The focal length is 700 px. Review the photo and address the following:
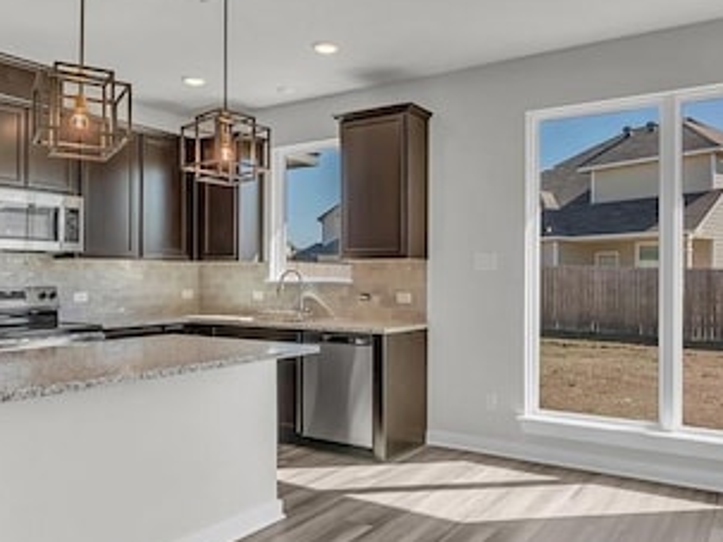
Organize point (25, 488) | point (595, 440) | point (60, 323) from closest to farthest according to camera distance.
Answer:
point (25, 488), point (595, 440), point (60, 323)

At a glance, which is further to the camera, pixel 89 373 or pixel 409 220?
pixel 409 220

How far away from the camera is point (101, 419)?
104 inches

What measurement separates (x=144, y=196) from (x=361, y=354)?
2.29 meters

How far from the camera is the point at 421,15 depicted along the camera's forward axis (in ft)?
12.7

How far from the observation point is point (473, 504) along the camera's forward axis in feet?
12.1

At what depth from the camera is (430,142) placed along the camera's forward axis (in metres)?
5.02

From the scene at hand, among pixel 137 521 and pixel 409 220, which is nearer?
pixel 137 521

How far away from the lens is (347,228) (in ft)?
16.7

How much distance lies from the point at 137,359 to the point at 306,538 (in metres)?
1.17

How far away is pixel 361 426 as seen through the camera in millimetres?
4621

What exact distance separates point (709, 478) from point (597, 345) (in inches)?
39.2

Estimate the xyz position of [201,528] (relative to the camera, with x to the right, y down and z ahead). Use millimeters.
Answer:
(-698, 1131, 3043)

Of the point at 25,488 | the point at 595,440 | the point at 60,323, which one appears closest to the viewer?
the point at 25,488

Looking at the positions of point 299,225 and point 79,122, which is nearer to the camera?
point 79,122

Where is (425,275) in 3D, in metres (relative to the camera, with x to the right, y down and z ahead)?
(0.47, 0.04, 5.05)

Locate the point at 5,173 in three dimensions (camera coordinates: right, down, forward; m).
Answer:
(-2.29, -0.63, 4.55)

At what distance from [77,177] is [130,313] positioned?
1332mm

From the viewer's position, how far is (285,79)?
5158mm

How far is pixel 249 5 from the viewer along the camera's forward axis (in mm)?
3732

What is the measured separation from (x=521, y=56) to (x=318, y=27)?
1.41m

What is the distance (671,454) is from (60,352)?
11.0ft

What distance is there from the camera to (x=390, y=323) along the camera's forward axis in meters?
5.08
